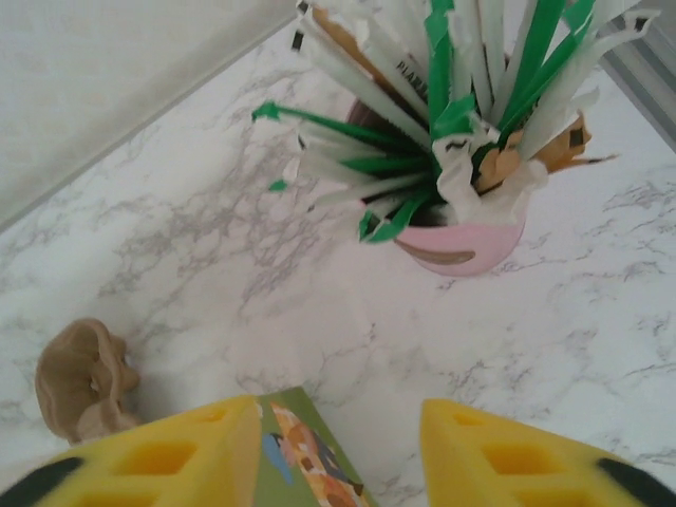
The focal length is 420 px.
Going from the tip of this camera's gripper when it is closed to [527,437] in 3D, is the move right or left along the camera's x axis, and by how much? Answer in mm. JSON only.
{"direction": "right", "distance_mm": 32}

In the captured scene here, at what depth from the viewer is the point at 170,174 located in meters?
0.482

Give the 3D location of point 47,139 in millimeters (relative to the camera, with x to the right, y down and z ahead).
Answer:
(-354, -142, 501)

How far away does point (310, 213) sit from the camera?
1.337ft

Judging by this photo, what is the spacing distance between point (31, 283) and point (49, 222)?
0.270 ft

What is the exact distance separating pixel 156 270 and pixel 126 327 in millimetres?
73

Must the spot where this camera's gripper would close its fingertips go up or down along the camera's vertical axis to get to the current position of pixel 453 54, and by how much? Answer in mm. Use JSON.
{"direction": "up", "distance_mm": 111}

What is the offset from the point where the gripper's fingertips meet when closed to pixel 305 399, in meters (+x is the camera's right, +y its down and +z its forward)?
(-0.029, 0.089, 0.271)

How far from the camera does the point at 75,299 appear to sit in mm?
498

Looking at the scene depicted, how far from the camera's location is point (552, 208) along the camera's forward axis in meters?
0.331

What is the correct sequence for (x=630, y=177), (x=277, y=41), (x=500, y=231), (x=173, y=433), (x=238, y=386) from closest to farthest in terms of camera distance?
(x=173, y=433), (x=500, y=231), (x=630, y=177), (x=238, y=386), (x=277, y=41)

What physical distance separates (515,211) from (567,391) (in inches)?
8.78

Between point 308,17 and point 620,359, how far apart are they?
0.303 m

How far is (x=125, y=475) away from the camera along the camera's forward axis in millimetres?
60

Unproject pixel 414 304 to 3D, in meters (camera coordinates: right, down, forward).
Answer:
(0.066, 0.041, 0.355)

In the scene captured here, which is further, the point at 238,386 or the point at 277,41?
the point at 277,41

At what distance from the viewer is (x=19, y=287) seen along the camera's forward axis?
0.537 metres

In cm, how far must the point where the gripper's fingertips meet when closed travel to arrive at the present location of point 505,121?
16.8

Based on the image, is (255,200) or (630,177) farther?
(255,200)

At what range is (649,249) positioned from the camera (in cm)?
30.3

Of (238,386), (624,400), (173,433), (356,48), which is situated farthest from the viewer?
(238,386)

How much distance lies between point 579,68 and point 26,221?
2.143 feet

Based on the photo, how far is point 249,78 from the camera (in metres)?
0.468

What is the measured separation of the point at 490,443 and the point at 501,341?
278 millimetres

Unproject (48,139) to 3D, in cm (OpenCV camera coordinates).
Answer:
(-35.3, -14.2, 50.1)

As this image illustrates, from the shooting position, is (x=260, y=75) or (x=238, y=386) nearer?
(x=238, y=386)

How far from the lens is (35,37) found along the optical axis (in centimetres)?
39.4
